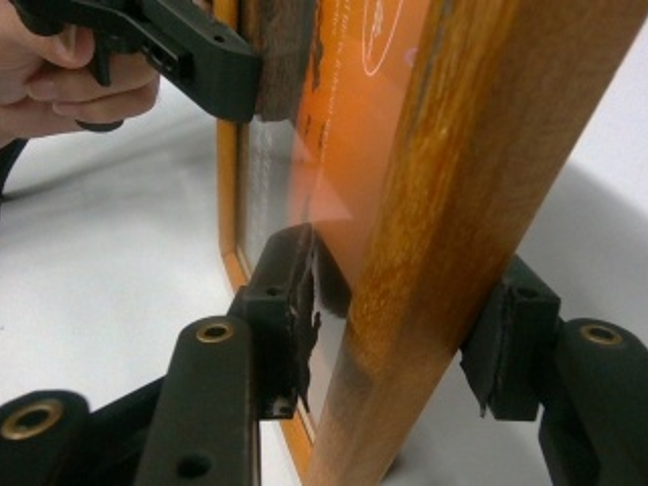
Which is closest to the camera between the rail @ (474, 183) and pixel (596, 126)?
Going with the rail @ (474, 183).
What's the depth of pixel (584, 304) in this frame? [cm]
About 15.3cm.
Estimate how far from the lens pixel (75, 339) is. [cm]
Around 22.1cm.
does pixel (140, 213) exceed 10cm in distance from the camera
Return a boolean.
True
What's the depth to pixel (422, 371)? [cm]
Its depth is about 8.0cm.
